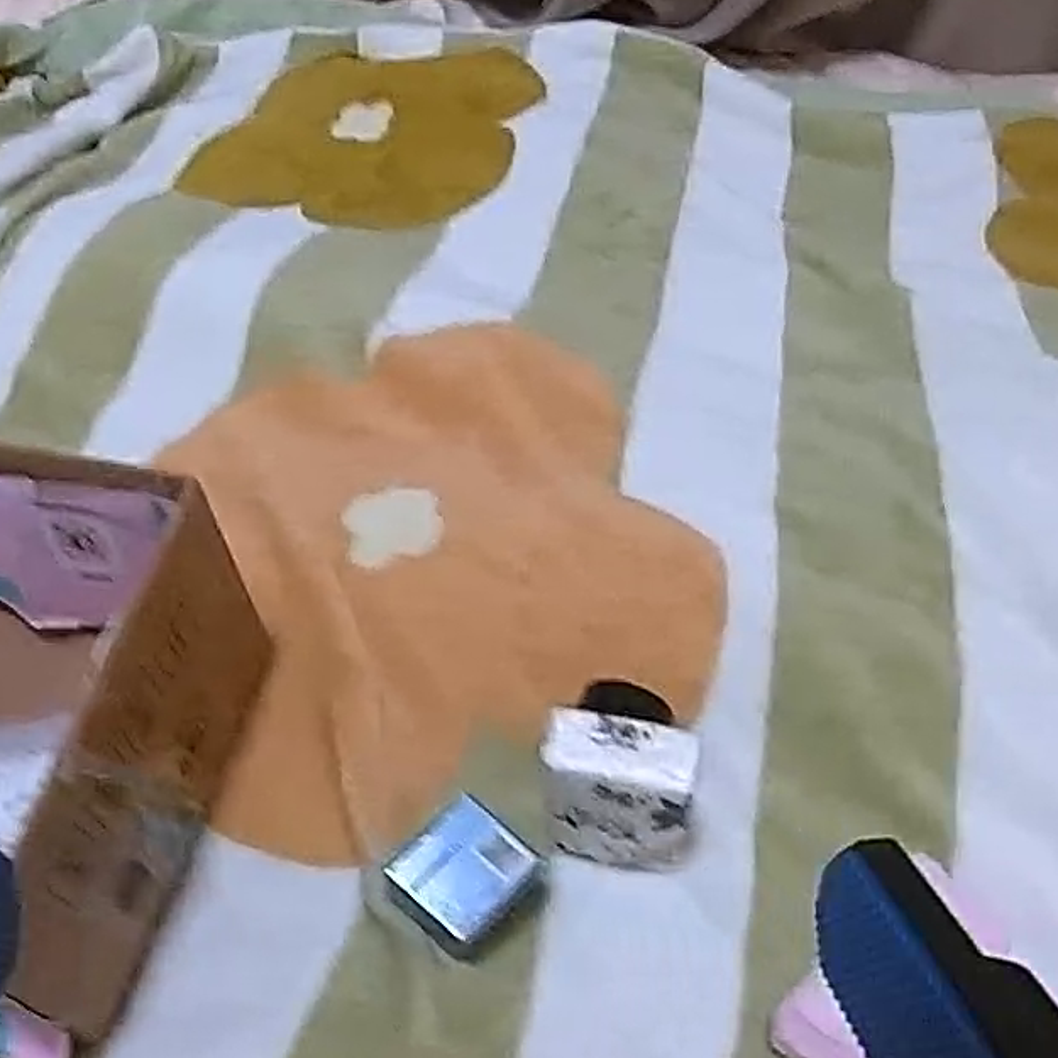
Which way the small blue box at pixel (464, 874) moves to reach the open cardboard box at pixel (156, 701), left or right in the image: left.
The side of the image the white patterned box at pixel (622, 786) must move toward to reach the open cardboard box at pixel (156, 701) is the left.
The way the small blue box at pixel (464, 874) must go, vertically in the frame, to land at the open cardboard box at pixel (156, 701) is up.
